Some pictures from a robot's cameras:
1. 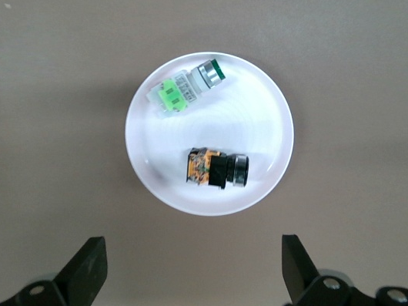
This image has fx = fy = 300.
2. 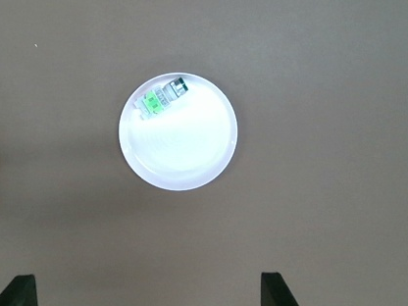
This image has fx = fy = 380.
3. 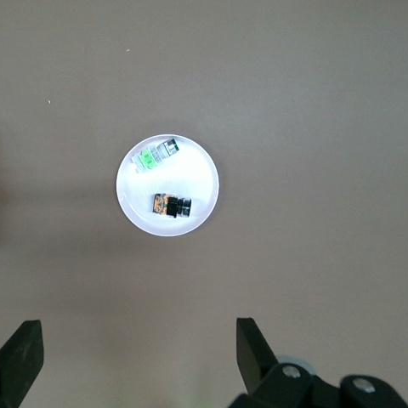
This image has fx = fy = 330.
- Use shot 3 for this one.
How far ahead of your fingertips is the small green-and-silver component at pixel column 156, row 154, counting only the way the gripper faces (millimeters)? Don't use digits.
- Four hundred twenty-four millimetres.
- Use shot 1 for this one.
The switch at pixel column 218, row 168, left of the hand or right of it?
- Right.
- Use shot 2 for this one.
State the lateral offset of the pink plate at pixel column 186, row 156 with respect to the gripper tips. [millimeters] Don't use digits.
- Thirty-six millimetres to the right.
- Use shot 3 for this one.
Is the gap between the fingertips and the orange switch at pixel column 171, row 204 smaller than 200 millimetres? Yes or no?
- No.
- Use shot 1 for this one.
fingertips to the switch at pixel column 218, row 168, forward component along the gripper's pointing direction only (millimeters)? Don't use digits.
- One hundred sixty-two millimetres.
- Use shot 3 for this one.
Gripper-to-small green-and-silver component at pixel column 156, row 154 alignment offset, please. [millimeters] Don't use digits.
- Eight millimetres to the right; ninety-nine millimetres up.
